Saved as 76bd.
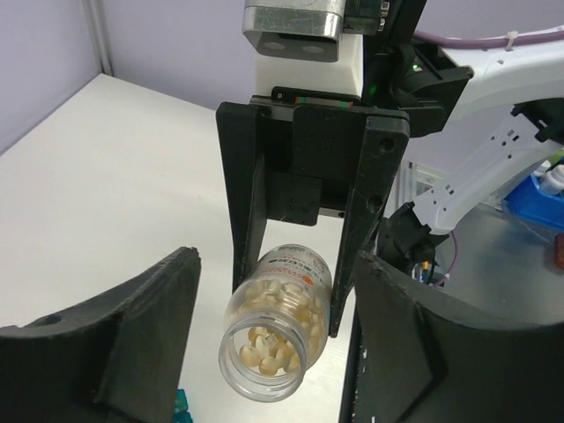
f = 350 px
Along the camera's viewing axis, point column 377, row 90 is 26.8 centimeters out.
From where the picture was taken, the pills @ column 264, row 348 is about 14.3 centimeters away.
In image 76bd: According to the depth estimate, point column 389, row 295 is 9.7 centimeters from the camera.
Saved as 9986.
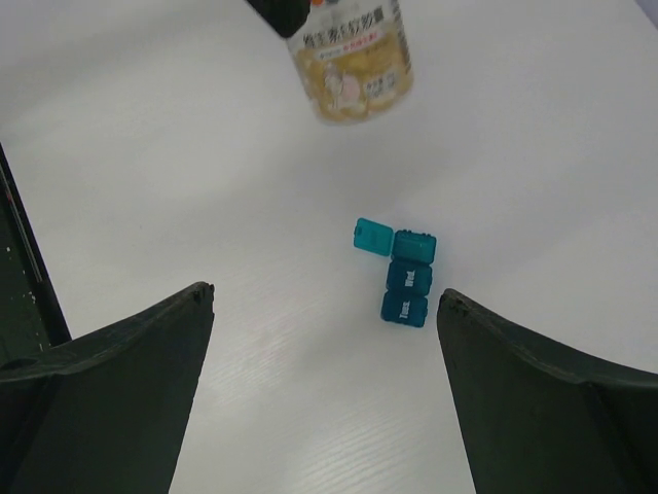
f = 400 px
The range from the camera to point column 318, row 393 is 36.9 centimeters.
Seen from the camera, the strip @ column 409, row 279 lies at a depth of 36.7 centimeters.
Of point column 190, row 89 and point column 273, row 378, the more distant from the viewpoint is point column 190, row 89.
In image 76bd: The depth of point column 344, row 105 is 18.5 centimeters.
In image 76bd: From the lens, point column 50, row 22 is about 66.6 centimeters away.
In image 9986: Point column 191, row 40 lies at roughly 44.1 centimeters from the camera.
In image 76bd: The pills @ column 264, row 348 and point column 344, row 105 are 12.8 centimeters apart.
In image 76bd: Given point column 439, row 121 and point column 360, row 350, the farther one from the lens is point column 360, row 350.
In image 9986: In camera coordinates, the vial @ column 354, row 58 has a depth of 16.0 centimeters.
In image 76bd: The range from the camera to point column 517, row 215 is 80.3 centimeters.
